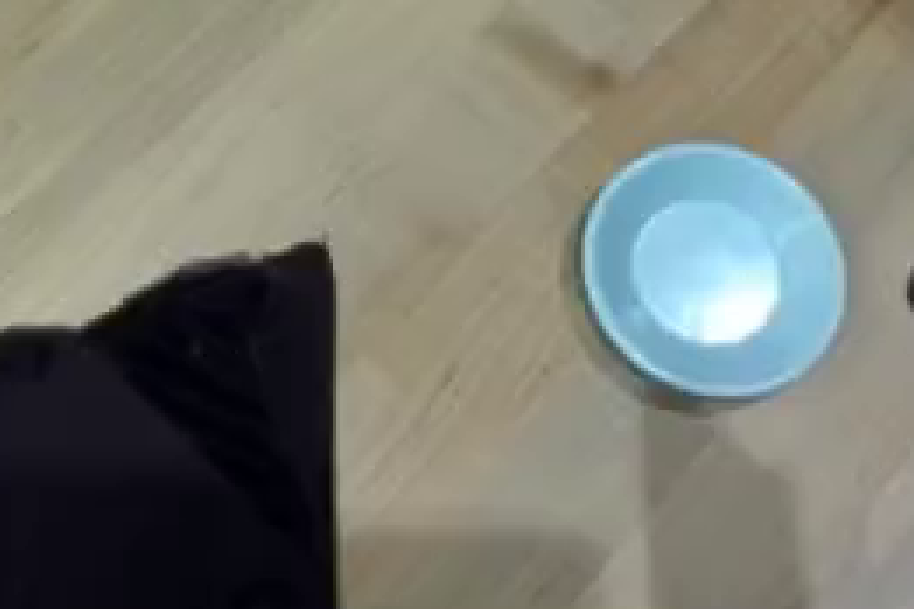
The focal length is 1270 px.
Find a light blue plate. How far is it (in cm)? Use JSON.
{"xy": [709, 239], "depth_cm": 39.1}
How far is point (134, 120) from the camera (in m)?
0.40
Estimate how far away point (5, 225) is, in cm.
38.4
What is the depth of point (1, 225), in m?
0.38
